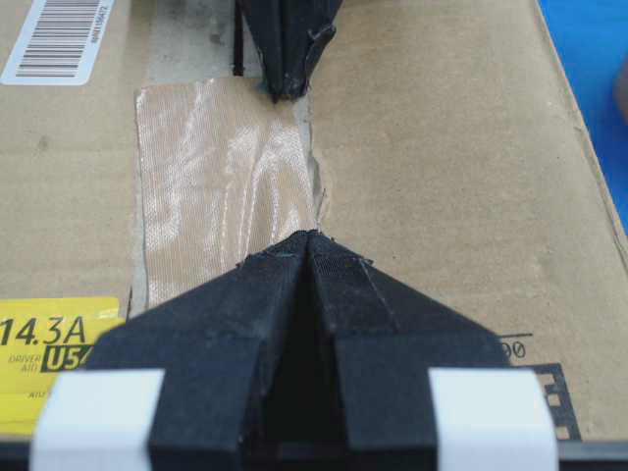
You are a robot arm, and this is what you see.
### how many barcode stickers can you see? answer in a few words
just one

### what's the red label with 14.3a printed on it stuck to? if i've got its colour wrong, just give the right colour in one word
yellow

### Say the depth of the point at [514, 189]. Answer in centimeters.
roughly 15.1 centimeters

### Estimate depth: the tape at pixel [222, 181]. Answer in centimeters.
roughly 15.3 centimeters

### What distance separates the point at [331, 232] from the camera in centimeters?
roughly 14.9 centimeters

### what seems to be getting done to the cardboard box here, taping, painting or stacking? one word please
taping

